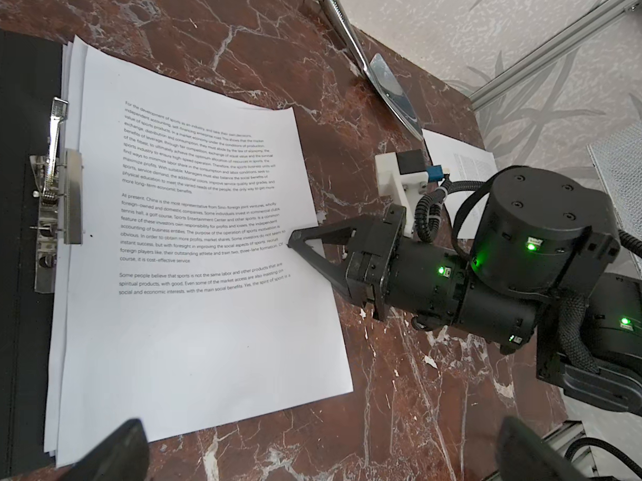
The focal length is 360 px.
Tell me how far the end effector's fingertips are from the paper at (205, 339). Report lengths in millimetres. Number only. 237
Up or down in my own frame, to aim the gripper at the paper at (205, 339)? down
